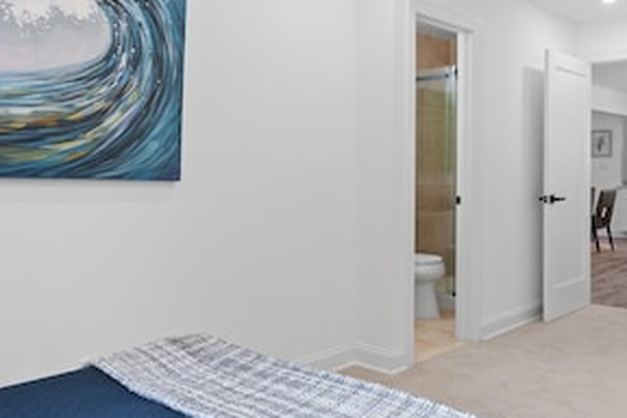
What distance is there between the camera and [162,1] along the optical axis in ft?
9.61

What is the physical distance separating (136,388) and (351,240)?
213 cm

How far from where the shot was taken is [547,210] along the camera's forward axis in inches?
186

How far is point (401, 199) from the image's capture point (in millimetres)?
3660

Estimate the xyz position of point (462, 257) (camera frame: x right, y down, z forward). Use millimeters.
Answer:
(1001, 320, 4308)

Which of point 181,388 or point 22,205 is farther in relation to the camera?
point 22,205

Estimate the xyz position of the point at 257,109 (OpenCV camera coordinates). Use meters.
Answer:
(-0.26, -0.50, 3.34)

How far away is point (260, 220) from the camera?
11.1ft

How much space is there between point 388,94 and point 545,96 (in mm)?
1658

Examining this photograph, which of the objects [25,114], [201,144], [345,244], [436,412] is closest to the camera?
[436,412]

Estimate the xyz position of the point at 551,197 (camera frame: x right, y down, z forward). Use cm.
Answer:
(177, -9, 472)

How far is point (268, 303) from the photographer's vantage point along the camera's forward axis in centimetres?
343

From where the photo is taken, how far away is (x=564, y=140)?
4870 mm

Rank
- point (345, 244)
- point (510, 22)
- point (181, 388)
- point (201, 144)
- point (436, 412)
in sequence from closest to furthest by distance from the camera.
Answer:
point (436, 412)
point (181, 388)
point (201, 144)
point (345, 244)
point (510, 22)

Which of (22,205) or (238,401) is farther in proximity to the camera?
(22,205)

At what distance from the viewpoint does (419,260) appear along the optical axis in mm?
4755

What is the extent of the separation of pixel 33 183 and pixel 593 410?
8.55 feet

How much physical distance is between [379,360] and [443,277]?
5.47ft

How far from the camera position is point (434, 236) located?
5.19m

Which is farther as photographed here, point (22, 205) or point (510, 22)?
point (510, 22)

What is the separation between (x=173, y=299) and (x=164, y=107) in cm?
85

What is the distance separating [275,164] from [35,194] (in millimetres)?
1181

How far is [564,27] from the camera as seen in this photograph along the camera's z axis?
5246mm
